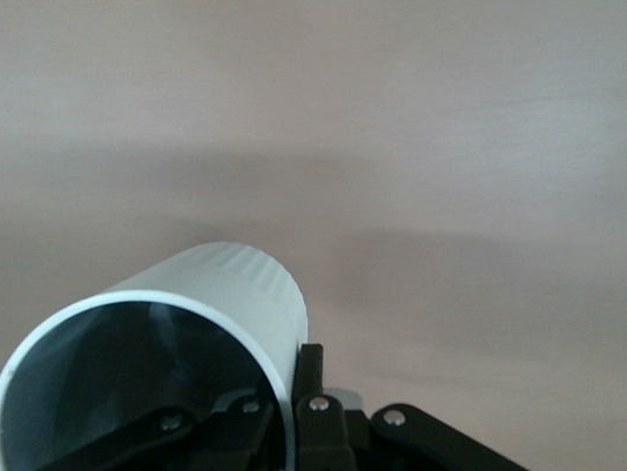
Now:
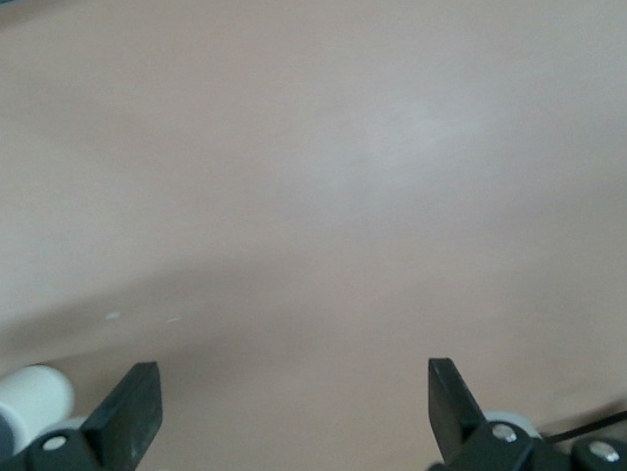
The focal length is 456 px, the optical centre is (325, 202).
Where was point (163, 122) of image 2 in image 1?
[324, 23]
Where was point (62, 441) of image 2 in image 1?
on the gripper
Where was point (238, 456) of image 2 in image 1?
out of view
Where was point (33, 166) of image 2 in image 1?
[114, 22]
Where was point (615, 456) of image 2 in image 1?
on the gripper
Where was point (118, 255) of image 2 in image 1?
[187, 198]
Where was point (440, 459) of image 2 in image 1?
on the gripper
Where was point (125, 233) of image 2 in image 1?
[207, 170]
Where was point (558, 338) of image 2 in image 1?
out of view
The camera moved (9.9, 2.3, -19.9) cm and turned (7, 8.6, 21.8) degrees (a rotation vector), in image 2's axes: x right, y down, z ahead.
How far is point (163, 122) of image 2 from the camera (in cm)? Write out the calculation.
In image 1: (324, 23)
Lens distortion: small
With the camera's turn undone = (324, 23) rotated by (-7, -8.6, -21.8) degrees = (203, 106)
Parallax in x = 203 − 163 = 40 px
Pixels from centre = 203 − 325 = -122 px
Depth = (focal length × move right − pixels from centre × move ahead) / parallax = (456 × 9.9 − (-122) × (-19.9)) / 40 = (4514.4 − 2427.8) / 40 = 2086.6 / 40 = 52.2 cm
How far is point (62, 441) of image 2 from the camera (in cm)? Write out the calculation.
In image 1: it moves with the camera, so can't triangulate
Estimated depth ≈ 10.5 cm
